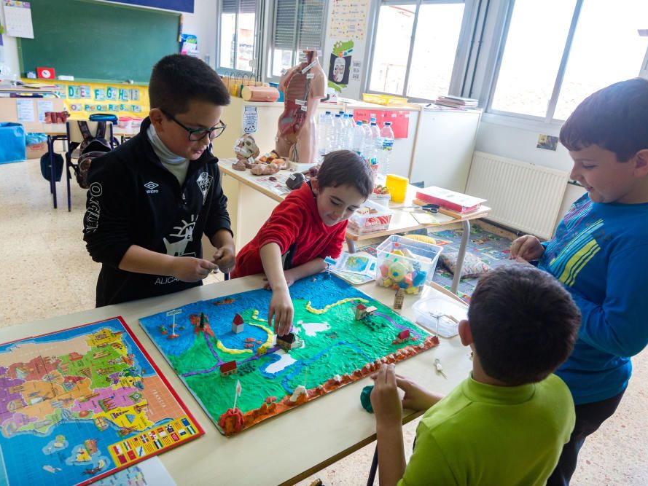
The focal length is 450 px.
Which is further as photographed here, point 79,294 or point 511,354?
point 79,294

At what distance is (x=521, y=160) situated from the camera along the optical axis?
4.22 m

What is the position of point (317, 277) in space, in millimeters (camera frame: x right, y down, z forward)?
(-22, 114, 1467)

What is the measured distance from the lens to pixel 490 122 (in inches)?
173

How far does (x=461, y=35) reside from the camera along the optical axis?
441 cm

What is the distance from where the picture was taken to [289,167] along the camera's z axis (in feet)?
8.70

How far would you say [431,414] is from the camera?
2.56ft

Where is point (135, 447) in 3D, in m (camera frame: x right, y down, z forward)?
(-0.32, 0.35, 0.76)

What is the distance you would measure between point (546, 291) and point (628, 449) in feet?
5.76

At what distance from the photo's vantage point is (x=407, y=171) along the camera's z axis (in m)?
3.88

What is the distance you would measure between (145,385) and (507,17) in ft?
14.7

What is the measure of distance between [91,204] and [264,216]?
1896 millimetres

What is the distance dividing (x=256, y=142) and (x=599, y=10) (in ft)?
10.0

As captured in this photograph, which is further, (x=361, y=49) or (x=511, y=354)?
(x=361, y=49)

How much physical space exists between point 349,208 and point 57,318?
33.1 inches

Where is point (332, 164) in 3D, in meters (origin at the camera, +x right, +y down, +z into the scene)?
(0.02, -0.24, 1.37)

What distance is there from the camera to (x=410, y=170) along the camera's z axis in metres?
3.91

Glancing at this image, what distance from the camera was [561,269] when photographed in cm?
111

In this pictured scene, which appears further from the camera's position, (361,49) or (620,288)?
(361,49)

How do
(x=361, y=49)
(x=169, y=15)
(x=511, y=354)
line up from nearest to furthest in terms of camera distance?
1. (x=511, y=354)
2. (x=361, y=49)
3. (x=169, y=15)

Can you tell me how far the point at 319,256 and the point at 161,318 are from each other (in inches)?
23.5

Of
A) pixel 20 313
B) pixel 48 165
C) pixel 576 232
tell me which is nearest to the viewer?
pixel 576 232

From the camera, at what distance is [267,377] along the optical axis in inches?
38.4
